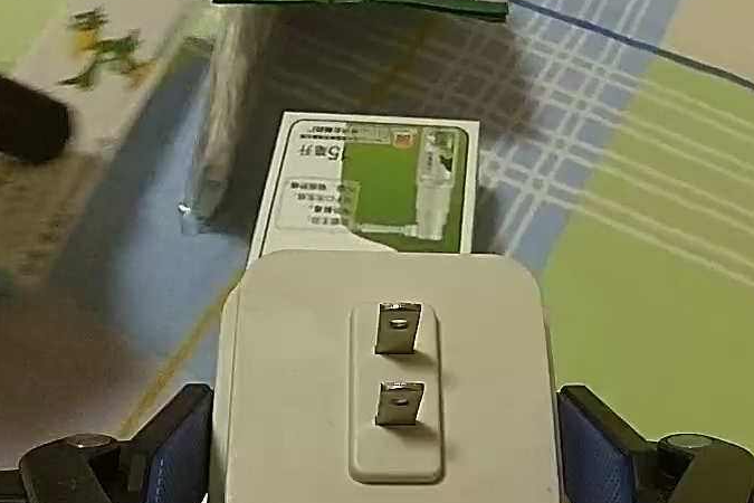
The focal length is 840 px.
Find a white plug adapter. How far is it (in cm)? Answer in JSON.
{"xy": [385, 399], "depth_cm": 11.8}
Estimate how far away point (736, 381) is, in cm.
21.0
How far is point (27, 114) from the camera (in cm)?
19.3
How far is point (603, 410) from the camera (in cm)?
11.8
